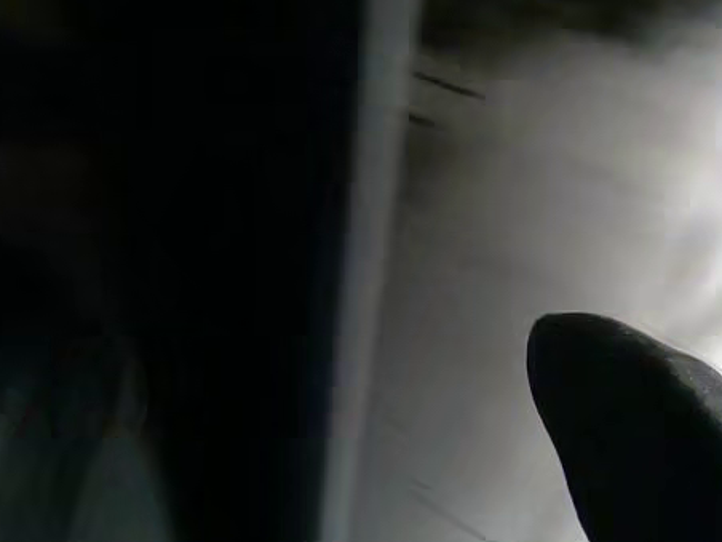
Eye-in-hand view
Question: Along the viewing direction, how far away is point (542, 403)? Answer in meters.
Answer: approximately 0.10m

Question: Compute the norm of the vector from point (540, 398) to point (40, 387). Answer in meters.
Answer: approximately 0.07m

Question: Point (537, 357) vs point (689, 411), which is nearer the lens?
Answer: point (689, 411)

